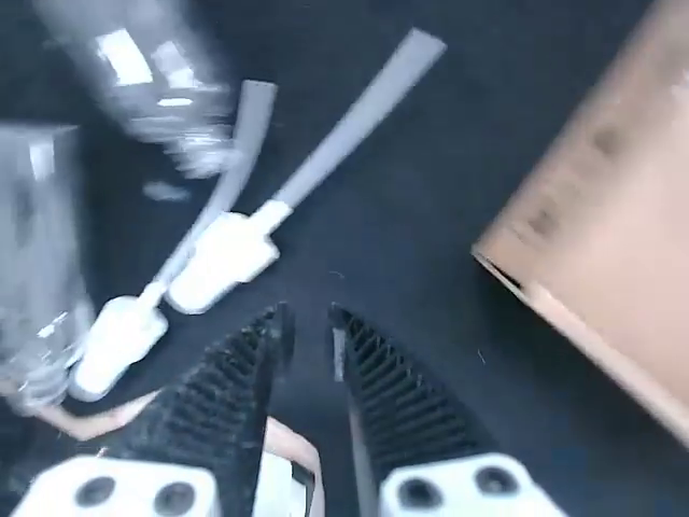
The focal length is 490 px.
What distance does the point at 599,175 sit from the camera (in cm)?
20.3

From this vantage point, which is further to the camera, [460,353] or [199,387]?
[460,353]

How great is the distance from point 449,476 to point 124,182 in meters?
0.172

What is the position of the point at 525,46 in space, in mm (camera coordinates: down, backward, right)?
(-81, -192, 73)

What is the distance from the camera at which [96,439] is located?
22.5 centimetres

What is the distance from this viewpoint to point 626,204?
209mm

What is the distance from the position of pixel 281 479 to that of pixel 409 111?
0.178 metres

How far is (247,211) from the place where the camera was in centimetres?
20.2

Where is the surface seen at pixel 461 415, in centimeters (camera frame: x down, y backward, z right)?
(3.1, -9.4, 2.4)

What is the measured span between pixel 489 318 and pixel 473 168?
0.068 m

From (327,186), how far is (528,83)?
9.0 cm

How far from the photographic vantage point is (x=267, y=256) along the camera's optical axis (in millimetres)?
204

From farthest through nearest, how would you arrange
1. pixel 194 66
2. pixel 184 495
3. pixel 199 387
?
1. pixel 194 66
2. pixel 199 387
3. pixel 184 495

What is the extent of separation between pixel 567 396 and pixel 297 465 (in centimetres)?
13.2

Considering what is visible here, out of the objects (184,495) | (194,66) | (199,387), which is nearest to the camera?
(184,495)

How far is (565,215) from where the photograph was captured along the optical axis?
0.208 metres

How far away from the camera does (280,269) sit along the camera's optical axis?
0.209 m

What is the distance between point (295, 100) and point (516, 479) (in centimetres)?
15.7

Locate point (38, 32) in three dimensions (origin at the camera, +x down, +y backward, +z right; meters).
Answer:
(-0.083, -0.184, -0.113)

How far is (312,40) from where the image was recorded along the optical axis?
0.188 metres

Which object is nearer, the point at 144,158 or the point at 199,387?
the point at 199,387

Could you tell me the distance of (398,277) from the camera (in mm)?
212
